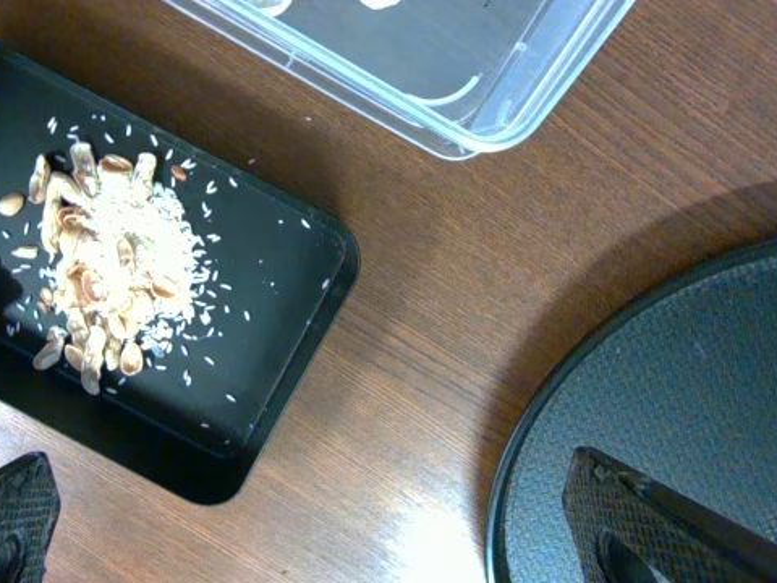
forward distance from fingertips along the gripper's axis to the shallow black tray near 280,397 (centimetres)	19.2
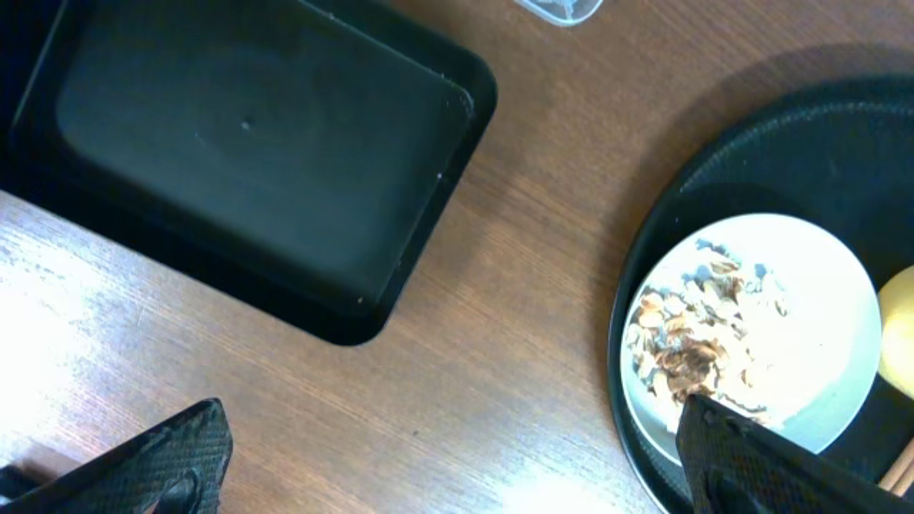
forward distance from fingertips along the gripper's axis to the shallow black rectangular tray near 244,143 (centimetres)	23.2
